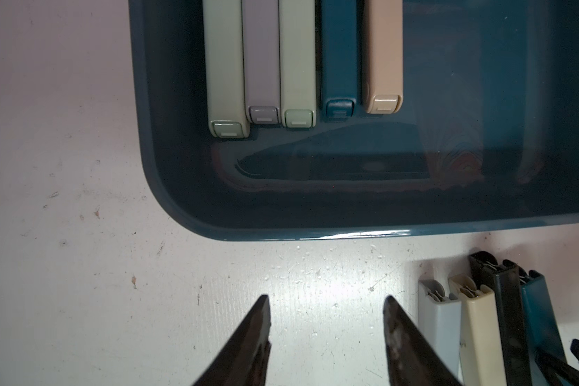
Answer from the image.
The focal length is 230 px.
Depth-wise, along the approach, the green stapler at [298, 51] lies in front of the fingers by 14.0 centimetres.
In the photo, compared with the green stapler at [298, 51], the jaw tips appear lower.
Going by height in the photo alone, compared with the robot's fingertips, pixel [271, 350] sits lower.
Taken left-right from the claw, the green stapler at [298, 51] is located 1.9 centimetres to the left.
